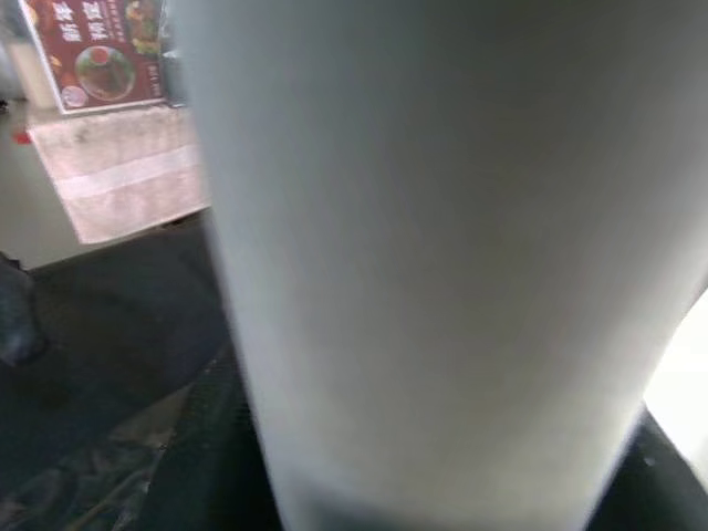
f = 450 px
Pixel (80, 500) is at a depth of 20 centimetres.
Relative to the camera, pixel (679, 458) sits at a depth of 6 centimetres.
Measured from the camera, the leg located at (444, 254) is 5 centimetres away.
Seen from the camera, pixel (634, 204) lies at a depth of 4 centimetres.
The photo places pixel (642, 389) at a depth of 6 centimetres.
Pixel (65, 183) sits 67 centimetres from the camera.
